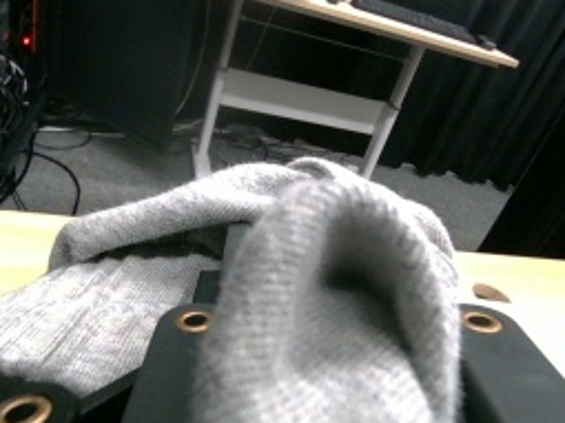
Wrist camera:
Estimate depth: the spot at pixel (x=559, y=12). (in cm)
223.8 cm, roughly.
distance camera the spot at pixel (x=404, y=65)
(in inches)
That's 75.8 in.
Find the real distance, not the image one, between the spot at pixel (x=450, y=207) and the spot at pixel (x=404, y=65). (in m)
Somewhere around 0.745 m.
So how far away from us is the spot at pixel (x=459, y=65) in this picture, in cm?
About 230.2 cm.
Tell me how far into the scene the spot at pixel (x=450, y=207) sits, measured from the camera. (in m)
Maybe 2.308 m.
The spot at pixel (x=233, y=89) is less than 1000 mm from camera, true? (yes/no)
no
